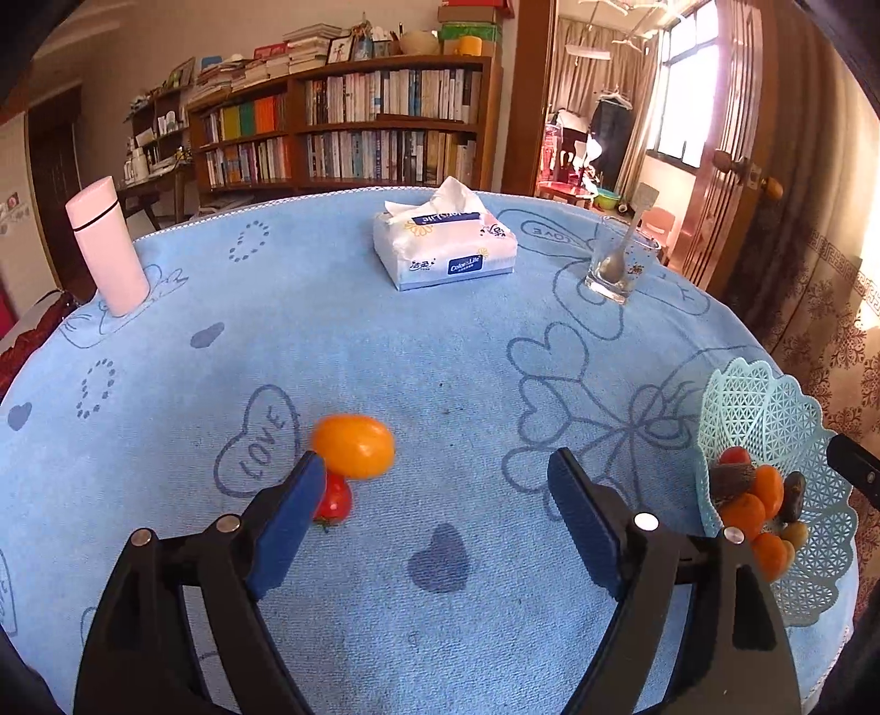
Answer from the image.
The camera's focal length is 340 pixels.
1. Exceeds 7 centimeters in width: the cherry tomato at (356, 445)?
nope
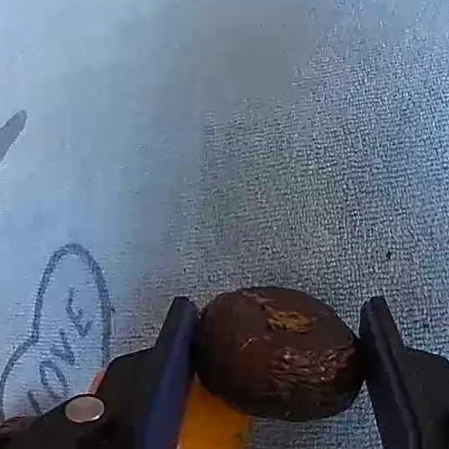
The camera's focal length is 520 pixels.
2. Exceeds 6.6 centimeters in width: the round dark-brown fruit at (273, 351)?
nope
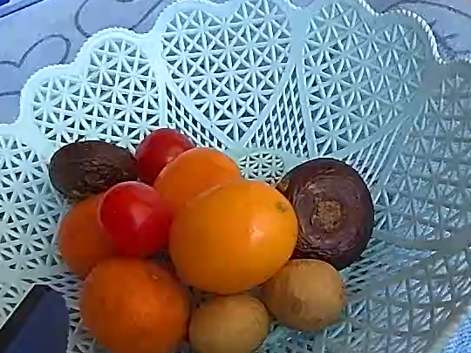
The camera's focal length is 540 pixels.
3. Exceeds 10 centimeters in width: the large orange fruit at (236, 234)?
nope
